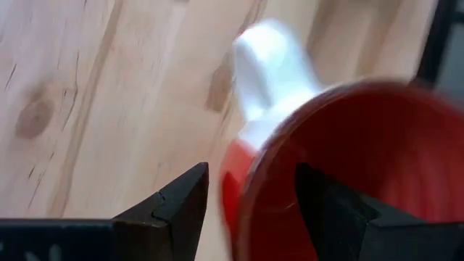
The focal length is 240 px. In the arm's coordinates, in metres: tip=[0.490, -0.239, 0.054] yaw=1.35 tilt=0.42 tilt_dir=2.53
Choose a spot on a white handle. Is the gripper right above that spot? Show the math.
White handle: at (272, 69)
Going straight down, the gripper lands at: (234, 163)
Gap right in the image ≈ -0.003 m
Gap up in the image ≈ 0.038 m
Image right, in the arm's axes = (cos(yaw), sin(yaw)) = (cos(1.35), sin(1.35)) = (0.219, 0.976)
Image up, in the arm's axes = (-sin(yaw), cos(yaw)) = (-0.976, 0.219)
Move = gap right · image right + gap up · image up = -0.003 · (0.219, 0.976) + 0.038 · (-0.976, 0.219) = (-0.038, 0.005) m
Goal = tip + move = (0.490, -0.239) + (-0.038, 0.005) = (0.452, -0.234) m
Distance to move = √((-0.038)² + 0.005²) = 0.038 m
Lined up (within 0.02 m)? 0.038 ≥ 0.02, so no
